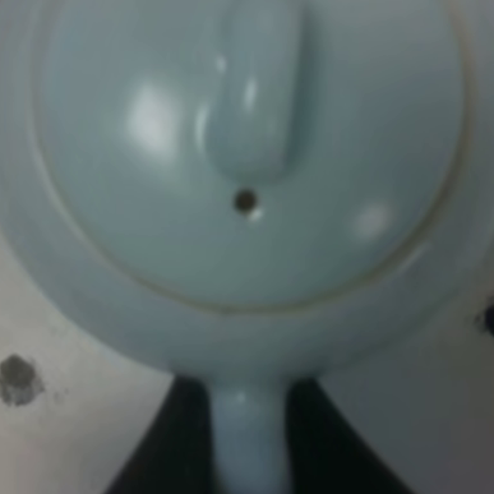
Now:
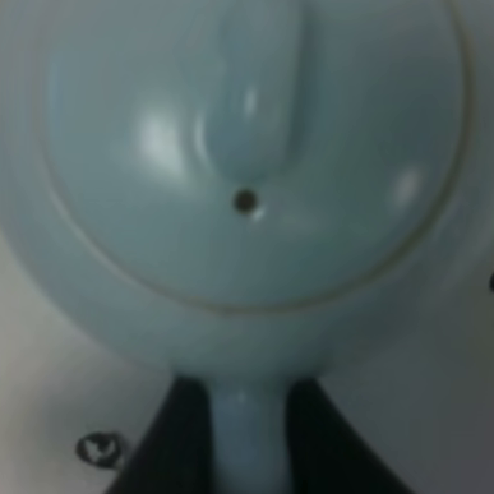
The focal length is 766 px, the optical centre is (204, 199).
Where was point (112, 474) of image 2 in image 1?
on the gripper
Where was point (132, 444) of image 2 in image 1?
on the gripper
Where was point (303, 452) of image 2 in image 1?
on the gripper
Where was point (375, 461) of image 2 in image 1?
on the gripper
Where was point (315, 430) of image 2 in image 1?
on the gripper
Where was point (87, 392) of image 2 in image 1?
out of view
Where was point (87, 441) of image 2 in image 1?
out of view
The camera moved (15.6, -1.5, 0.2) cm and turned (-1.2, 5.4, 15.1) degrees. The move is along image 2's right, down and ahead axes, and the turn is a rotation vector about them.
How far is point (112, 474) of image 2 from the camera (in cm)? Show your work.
Match in image 1: it moves with the camera, so can't triangulate
Depth by eye ~ 8.4 cm
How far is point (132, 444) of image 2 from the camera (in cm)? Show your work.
Match in image 1: it moves with the camera, so can't triangulate
Depth by eye ~ 9.0 cm
